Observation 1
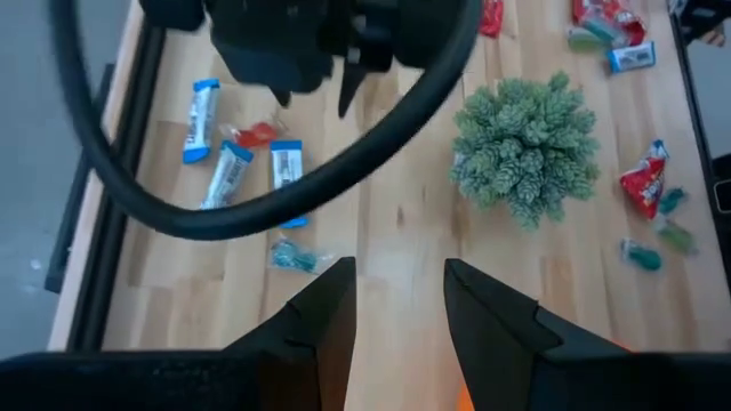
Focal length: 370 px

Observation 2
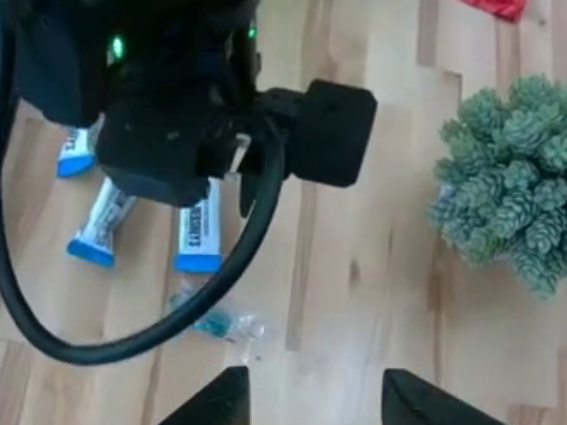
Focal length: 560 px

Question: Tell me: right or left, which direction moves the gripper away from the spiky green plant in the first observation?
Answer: left

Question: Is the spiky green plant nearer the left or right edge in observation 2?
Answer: right

